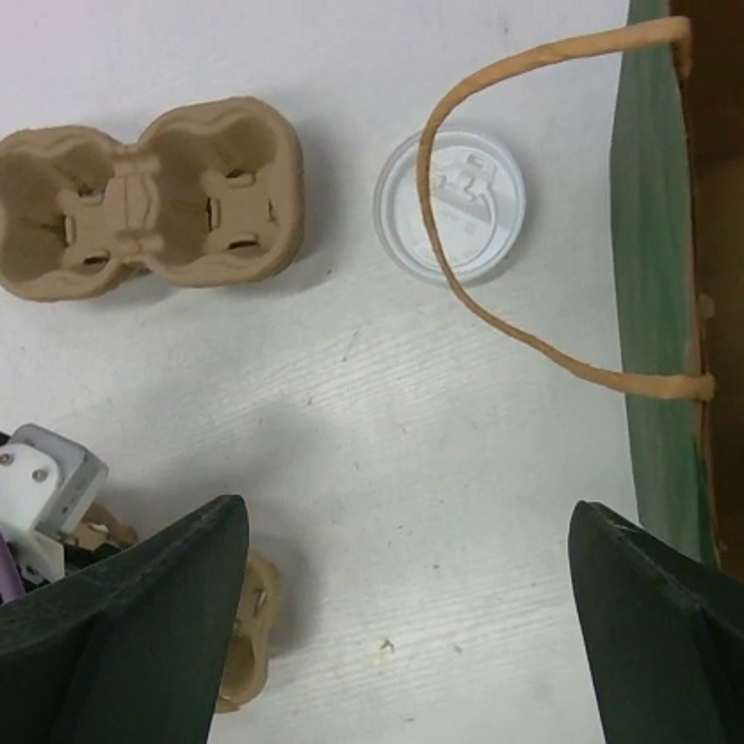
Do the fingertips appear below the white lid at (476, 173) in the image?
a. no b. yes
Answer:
b
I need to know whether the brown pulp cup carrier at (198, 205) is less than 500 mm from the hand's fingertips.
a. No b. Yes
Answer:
b
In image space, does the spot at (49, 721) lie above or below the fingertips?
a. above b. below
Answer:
b
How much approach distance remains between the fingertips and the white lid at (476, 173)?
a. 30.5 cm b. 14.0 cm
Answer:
a
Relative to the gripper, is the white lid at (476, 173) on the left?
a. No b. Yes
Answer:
a
